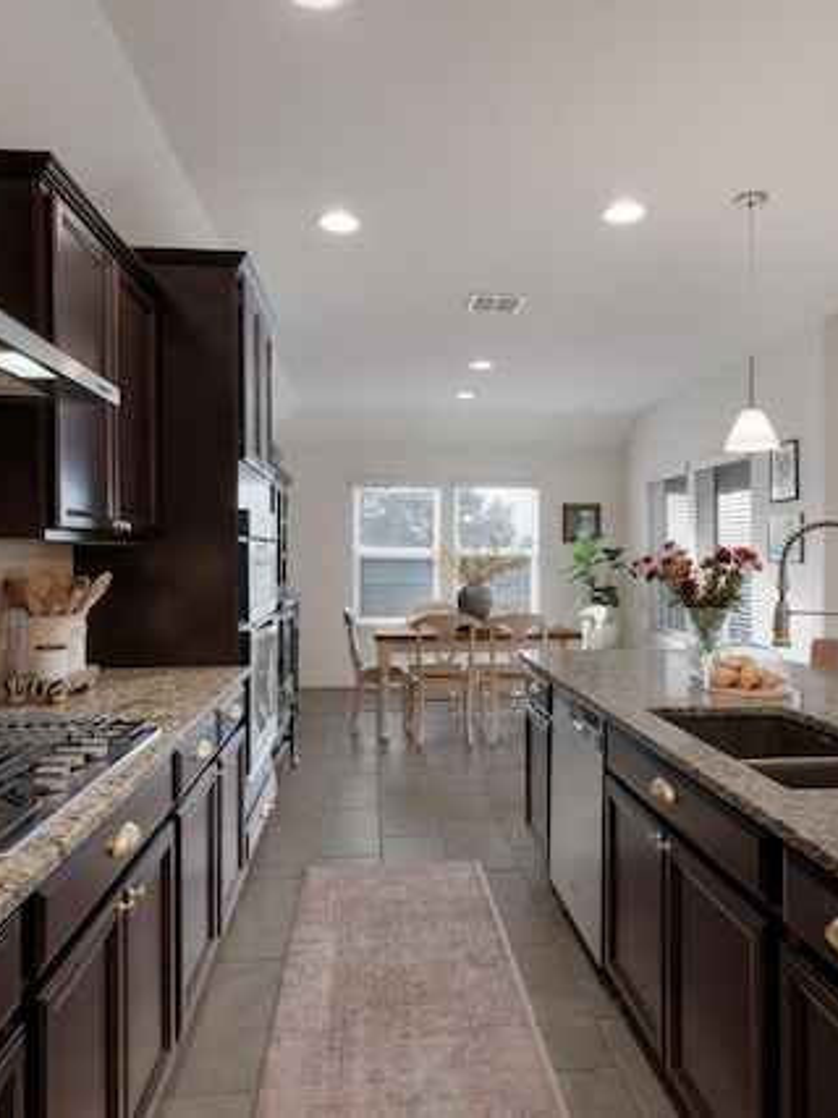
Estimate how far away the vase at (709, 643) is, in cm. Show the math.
Opposite edges: (697, 606), (702, 681)
Real size ≈ 25.8 cm
Apparent size = sqrt((702 - 697)^2 + (681 - 606)^2) = 75 px
Focal length ≈ 730 px
Distance = focal length * real size / apparent size = 730 * 25.8 / 75 = 251.1 cm
